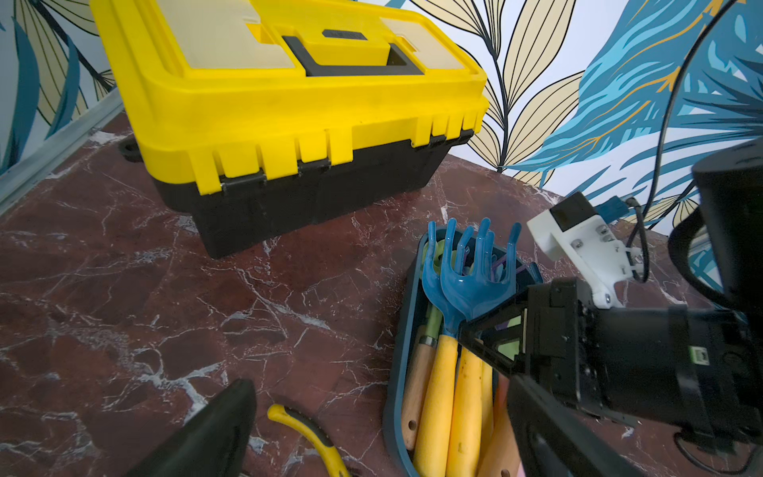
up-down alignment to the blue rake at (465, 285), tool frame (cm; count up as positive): -7
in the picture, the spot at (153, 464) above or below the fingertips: below
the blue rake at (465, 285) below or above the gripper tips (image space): above
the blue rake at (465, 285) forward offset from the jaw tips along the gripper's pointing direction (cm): 15
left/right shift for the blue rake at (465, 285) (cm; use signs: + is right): 8
